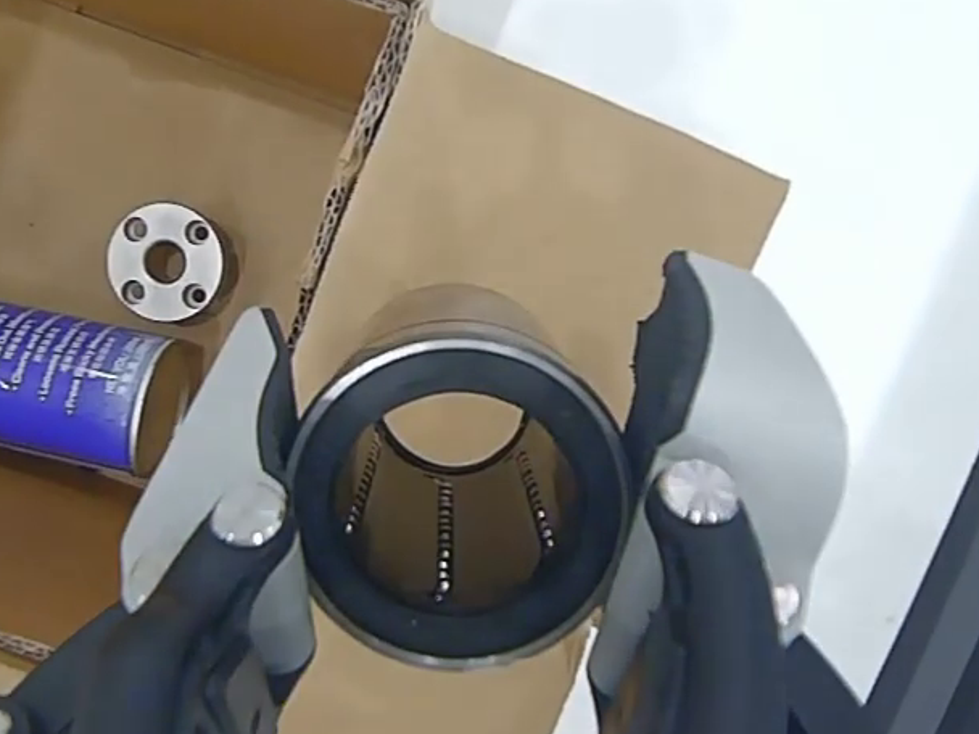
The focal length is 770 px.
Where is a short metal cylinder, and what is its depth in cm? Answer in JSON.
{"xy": [401, 528], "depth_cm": 12.8}
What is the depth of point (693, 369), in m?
0.098
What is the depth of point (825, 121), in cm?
37.8
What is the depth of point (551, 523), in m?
0.118
